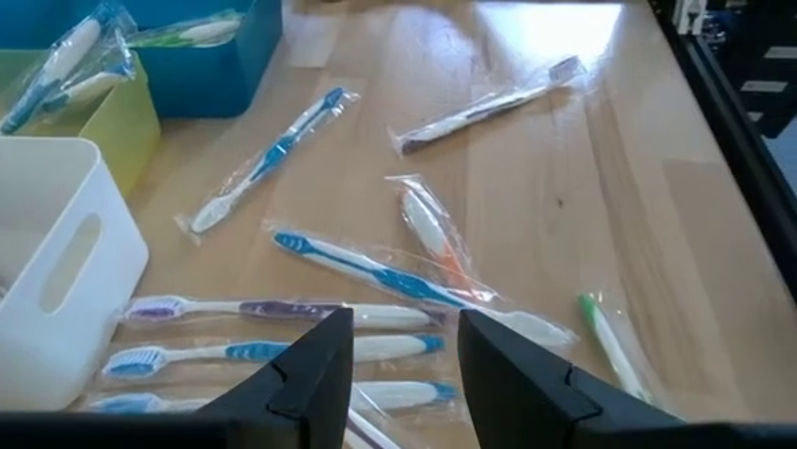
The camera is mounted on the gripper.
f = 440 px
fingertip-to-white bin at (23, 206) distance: 294 mm
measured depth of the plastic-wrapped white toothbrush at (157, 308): 259 mm
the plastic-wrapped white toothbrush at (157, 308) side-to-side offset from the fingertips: left: 132 mm
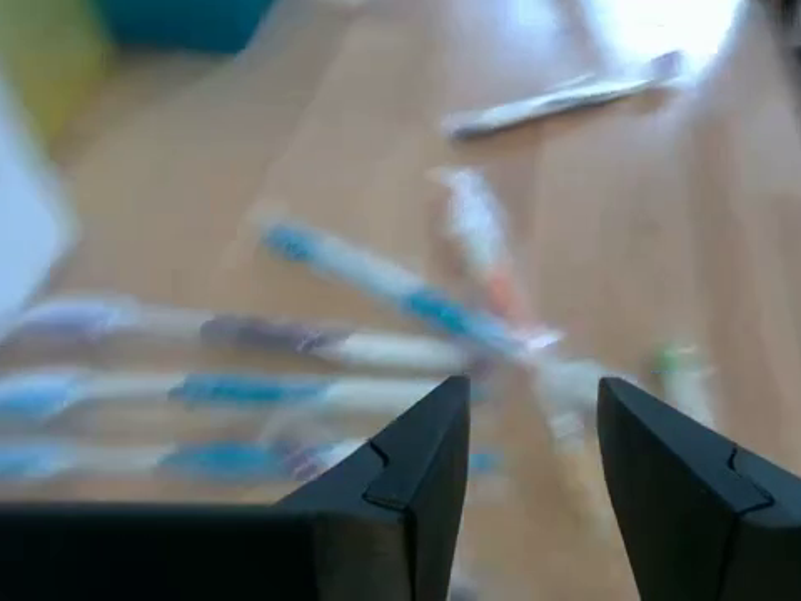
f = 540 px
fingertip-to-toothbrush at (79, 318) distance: 203 mm
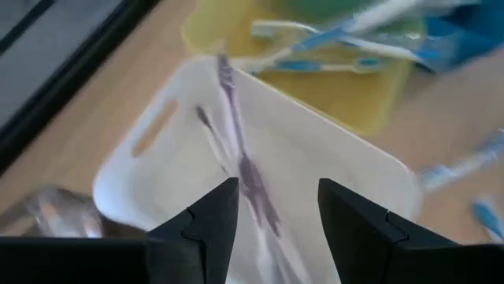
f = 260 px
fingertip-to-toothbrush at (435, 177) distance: 213 mm
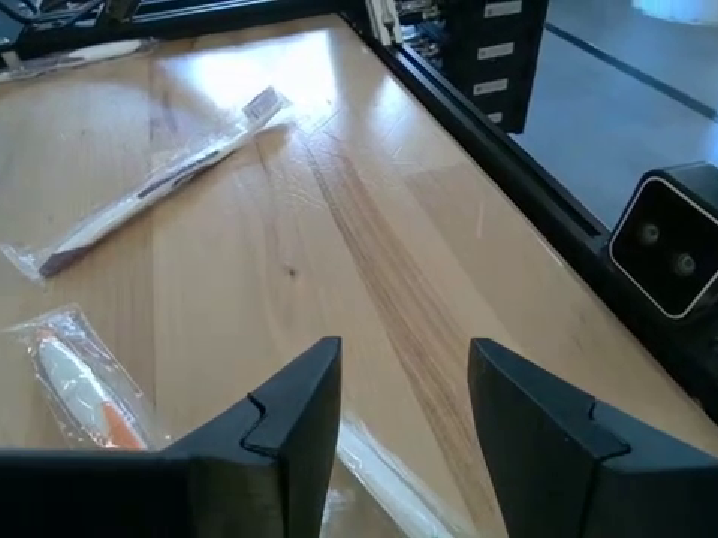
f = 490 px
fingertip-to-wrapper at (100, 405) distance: 126 mm
